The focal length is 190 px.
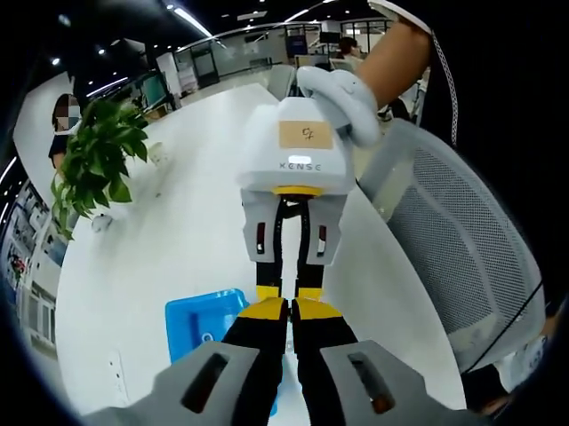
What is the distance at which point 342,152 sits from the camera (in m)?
0.083

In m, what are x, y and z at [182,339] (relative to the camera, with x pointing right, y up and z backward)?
(-0.147, -0.176, -0.188)

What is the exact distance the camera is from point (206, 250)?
1.027 ft

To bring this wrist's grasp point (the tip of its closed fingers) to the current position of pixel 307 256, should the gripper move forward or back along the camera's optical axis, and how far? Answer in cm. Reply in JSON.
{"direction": "forward", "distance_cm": 4.2}

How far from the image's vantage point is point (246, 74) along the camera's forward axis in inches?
184.51

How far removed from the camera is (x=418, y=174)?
267 mm

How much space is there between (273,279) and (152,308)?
10.80 inches

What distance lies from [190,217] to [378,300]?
15.24 inches

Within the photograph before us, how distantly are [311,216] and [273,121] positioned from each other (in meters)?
0.087

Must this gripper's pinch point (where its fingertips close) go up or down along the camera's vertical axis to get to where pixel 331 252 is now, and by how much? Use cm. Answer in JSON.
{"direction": "up", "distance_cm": 2.5}

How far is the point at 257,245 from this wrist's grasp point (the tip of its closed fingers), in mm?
61

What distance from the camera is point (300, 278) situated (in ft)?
0.516

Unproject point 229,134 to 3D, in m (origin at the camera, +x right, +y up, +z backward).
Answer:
(-0.206, 0.281, -0.602)

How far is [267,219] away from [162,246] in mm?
311

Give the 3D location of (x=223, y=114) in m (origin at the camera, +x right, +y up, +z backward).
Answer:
(-0.314, 0.488, -0.788)

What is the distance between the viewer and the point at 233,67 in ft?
14.298

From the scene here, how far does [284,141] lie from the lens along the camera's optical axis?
8.2cm

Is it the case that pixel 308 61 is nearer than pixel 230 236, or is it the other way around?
pixel 230 236

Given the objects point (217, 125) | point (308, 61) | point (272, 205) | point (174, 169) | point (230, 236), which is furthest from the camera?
point (308, 61)

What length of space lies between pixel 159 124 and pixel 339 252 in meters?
1.432

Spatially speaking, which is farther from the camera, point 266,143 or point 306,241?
point 306,241

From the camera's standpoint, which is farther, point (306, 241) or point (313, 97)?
point (306, 241)

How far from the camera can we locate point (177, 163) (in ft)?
1.765

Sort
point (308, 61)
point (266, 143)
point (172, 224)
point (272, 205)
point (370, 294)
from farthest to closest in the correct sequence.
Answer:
point (308, 61) → point (172, 224) → point (370, 294) → point (272, 205) → point (266, 143)

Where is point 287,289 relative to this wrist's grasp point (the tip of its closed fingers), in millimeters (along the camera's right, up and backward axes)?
(-4, -51, -139)

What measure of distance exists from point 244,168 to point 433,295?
1.193 feet

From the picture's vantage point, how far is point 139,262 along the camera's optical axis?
308mm
